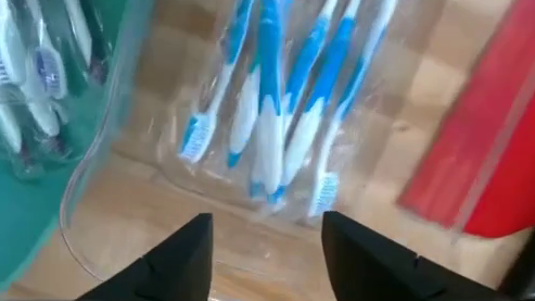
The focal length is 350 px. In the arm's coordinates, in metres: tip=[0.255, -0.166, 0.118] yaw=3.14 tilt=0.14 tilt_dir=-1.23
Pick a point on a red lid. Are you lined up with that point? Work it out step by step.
Red lid: pixel (505, 132)
Where the gripper would land: (267, 153)
Offset right in the image ≈ 0.154 m
Offset up in the image ≈ 0.012 m
Image right, in the arm's axes = (cos(yaw), sin(yaw)) = (cos(3.14), sin(3.14)) = (-1.000, 0.002)
Image up, in the arm's axes = (-sin(yaw), cos(yaw)) = (-0.002, -1.000)
Move = offset right * image right + offset up * image up = 0.154 * (-1.000, 0.002) + 0.012 * (-0.002, -1.000) = (-0.154, -0.012) m
Target = tip + move = (0.255, -0.166) + (-0.154, -0.012) = (0.101, -0.178) m
Length of the move = sqrt((-0.154)^2 + (-0.012)^2) = 0.154 m
Lined up (within 0.02 m)? 0.154 >= 0.02, so no
